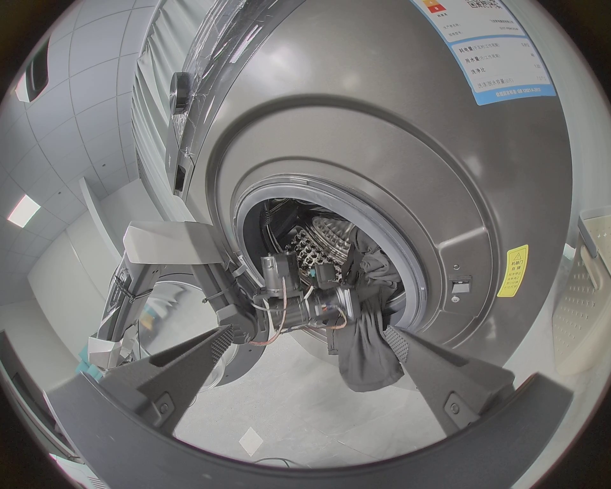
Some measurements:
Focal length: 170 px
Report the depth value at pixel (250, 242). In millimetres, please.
303
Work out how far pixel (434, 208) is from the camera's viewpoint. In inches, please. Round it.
4
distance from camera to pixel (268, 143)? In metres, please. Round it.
0.14
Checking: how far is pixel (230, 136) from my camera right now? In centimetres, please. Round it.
15
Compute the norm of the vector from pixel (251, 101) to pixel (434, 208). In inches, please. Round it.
7
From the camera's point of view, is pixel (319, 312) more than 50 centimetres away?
No.
